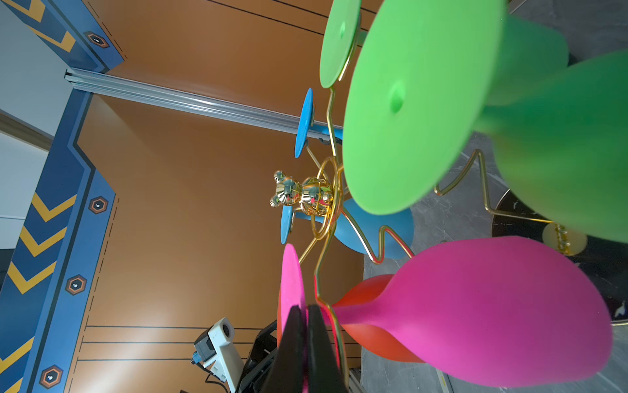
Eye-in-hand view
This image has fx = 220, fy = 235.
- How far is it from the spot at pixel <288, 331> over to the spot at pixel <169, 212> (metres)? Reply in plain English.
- The segment joining the spot at pixel <288, 331> and the spot at pixel <169, 212> has a length of 0.709 meters.
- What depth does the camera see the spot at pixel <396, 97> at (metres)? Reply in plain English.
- The camera sees the spot at pixel <396, 97> at a depth of 0.073 meters.
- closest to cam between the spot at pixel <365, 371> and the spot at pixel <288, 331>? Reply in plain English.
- Comparing the spot at pixel <365, 371> and the spot at pixel <288, 331>, the smaller distance from the camera belongs to the spot at pixel <288, 331>.
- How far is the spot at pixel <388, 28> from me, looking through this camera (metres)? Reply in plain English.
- The camera sees the spot at pixel <388, 28> at a depth of 0.078 meters.
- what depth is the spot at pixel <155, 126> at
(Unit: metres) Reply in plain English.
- Along the camera's viewing axis, the spot at pixel <155, 126> is 0.692 meters out.
